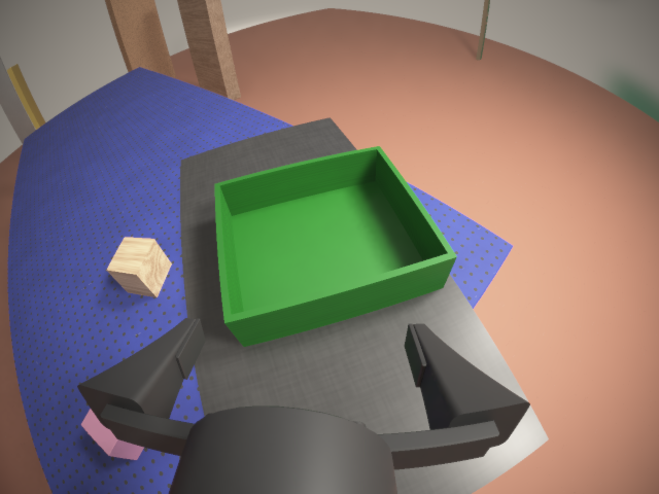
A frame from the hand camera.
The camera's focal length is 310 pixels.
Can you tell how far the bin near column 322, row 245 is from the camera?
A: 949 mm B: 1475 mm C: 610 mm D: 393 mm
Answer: D
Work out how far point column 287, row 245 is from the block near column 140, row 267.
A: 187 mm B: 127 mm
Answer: A
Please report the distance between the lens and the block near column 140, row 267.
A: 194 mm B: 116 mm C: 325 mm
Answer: C
